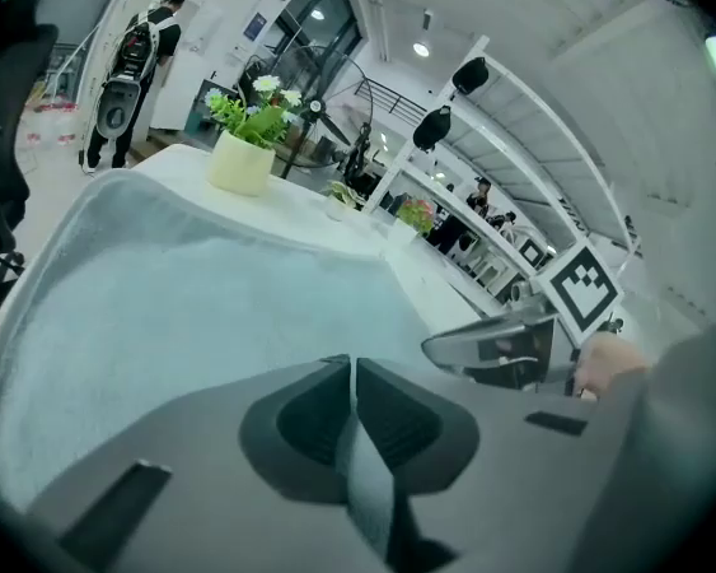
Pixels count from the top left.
- From the camera's point of view, is the spot at x=375, y=204 or the spot at x=438, y=127 farther away?
- The spot at x=375, y=204.
- Along the viewing direction, how far away is the spot at x=393, y=126? (in inches)
- ~186.9 inches.
- Which one is closer to the lens, the spot at x=318, y=241 or the spot at x=219, y=254, in this image?
- The spot at x=219, y=254.
- For this image, determine the depth of the spot at x=412, y=261. (in inches)
- ~19.5 inches.
- How much distance separates the camera from the spot at x=397, y=287? (in inches)
- ~12.3 inches.
- What's the 3D distance the spot at x=219, y=254 to the spot at x=393, y=126? (in inches)
- ~269.1 inches.
